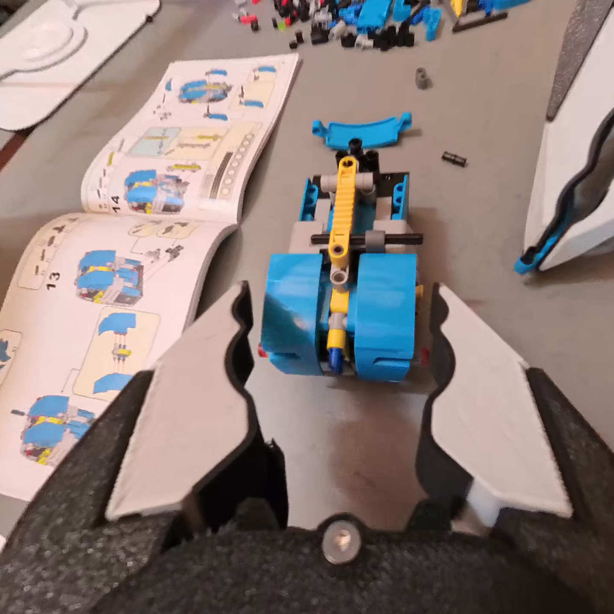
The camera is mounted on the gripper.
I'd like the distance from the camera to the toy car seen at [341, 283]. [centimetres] 14.3 centimetres.
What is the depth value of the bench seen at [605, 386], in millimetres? 149 millimetres.
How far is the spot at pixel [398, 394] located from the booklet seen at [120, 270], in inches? 7.2 inches.
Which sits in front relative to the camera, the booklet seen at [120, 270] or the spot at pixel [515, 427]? The spot at pixel [515, 427].
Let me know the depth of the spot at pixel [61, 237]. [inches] 9.9 inches.
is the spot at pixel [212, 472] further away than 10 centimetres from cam No.
